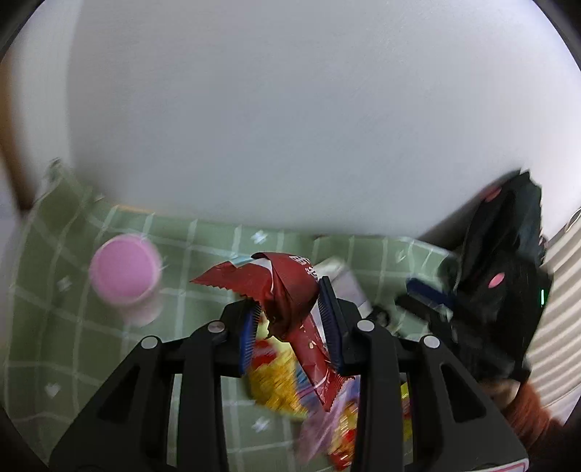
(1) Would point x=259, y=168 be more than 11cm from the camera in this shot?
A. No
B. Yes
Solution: B
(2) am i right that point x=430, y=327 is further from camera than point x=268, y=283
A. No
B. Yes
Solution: B
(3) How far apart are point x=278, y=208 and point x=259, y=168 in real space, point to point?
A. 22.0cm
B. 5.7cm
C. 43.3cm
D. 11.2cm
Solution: B
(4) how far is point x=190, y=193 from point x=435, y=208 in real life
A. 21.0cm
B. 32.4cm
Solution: B
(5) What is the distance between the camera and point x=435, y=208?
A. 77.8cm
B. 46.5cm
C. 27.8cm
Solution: C
